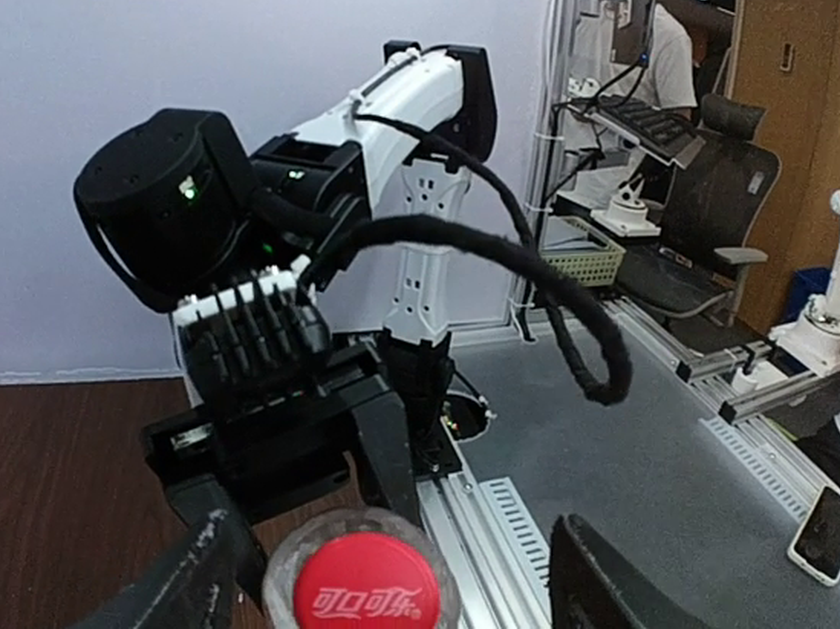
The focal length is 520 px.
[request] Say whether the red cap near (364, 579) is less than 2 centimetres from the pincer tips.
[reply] Yes
